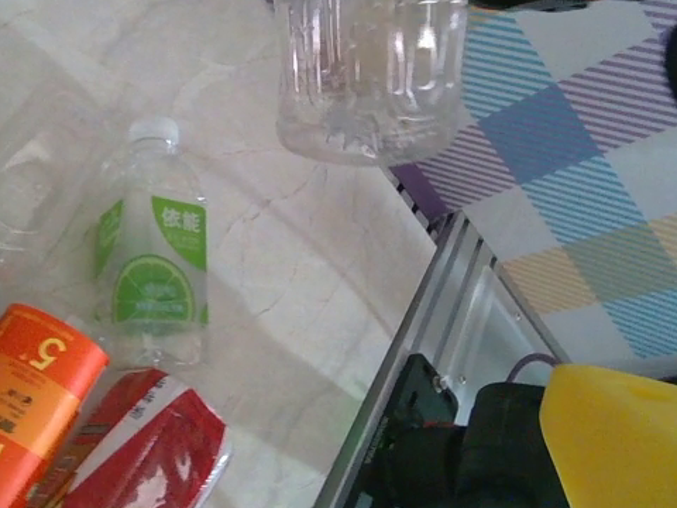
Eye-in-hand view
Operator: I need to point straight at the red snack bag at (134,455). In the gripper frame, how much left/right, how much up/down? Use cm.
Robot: Aligning the claw with the red snack bag at (134,455) in the gripper frame takes 5.9 cm to the left and 15.3 cm down.
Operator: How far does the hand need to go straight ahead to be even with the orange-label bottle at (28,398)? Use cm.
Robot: About 10.7 cm, forward only.
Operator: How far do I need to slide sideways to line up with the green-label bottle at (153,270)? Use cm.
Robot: It comes to 5.9 cm to the left.
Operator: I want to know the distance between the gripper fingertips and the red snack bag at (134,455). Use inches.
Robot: Close to 7.7 in.
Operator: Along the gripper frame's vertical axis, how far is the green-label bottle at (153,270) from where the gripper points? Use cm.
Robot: The TCP, moving up or down in the end effector's frame to center on the green-label bottle at (153,270), needs to go 10.3 cm down.
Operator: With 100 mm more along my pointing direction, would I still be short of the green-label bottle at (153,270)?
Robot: Yes
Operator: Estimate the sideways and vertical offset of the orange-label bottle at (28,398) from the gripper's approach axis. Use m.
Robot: The gripper should go 0.101 m to the left and 0.115 m down.
